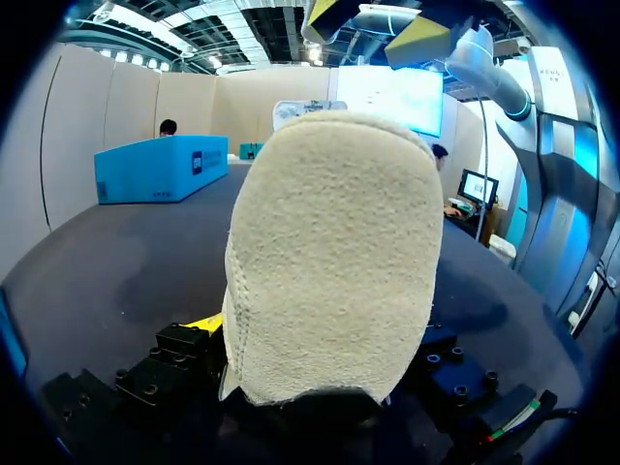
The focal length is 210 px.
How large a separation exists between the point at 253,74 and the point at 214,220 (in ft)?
8.524

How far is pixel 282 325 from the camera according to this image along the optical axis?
0.170 feet

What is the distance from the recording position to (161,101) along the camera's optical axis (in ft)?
5.051

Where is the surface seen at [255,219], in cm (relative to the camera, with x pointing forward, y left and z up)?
(5.2, 1.4, 0.5)

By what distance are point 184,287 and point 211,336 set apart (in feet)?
0.366

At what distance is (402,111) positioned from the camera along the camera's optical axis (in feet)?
4.771

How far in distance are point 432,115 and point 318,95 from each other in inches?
50.38

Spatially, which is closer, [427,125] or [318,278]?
[318,278]

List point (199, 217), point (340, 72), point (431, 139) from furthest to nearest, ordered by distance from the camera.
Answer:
point (431, 139) → point (340, 72) → point (199, 217)

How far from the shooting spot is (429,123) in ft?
4.442

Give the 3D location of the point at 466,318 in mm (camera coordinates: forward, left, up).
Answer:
(144, -155, -79)

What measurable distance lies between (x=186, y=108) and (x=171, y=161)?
2423 mm

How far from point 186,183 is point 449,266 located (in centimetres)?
51.6

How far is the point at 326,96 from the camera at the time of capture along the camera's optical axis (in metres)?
1.924

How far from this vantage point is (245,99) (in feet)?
6.625

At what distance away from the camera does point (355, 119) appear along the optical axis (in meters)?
0.048

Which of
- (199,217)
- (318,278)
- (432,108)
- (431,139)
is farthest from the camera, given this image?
(431,139)

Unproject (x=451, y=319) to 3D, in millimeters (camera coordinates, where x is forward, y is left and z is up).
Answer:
(145, -134, -76)

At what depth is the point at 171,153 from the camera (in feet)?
1.031

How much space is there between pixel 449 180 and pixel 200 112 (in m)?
3.287

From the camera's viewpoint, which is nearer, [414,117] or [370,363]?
[370,363]

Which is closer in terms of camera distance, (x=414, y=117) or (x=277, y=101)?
(x=414, y=117)

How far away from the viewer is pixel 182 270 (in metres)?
0.176
